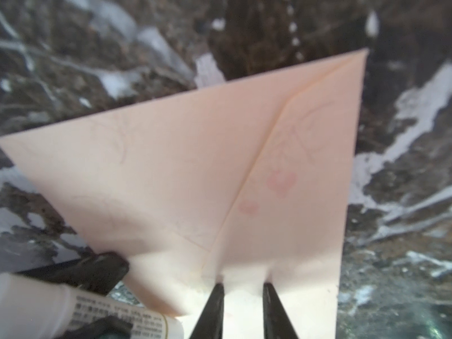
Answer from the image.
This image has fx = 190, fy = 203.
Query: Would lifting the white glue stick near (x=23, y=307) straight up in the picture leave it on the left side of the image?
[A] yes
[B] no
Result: [A] yes
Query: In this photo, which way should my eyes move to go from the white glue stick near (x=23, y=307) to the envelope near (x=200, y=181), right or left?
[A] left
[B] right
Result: [B] right
